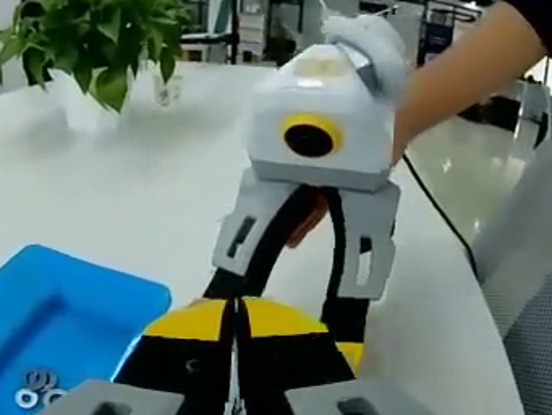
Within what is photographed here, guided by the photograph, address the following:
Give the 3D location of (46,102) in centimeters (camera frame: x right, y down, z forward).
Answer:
(-62.1, -26.3, 74.2)

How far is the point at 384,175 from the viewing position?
169 mm

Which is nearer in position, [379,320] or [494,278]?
[379,320]

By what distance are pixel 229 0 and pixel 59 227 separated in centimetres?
185.4

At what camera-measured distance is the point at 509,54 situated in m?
0.21

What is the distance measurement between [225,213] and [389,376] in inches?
10.10

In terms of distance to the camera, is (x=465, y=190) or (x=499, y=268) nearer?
(x=499, y=268)

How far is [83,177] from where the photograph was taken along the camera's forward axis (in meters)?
0.42

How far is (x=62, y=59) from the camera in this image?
1.376ft

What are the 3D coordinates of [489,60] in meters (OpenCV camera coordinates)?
(0.175, -0.105, 0.215)

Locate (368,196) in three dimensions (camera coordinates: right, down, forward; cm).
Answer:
(5.0, -0.5, 18.2)

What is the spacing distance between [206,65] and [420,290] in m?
1.53

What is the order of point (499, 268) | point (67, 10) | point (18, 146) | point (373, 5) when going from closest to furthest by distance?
1. point (499, 268)
2. point (67, 10)
3. point (18, 146)
4. point (373, 5)

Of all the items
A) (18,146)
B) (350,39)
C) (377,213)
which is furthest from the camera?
(18,146)

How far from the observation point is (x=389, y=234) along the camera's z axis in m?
0.17

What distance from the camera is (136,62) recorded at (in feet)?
1.66

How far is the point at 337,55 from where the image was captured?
0.15 m

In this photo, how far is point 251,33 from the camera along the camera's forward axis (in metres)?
5.00

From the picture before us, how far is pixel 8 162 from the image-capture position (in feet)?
1.37

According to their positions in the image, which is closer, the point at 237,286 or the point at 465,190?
the point at 237,286

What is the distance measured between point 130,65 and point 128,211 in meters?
0.28

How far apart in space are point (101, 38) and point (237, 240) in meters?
0.46

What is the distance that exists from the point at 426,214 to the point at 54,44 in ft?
2.04
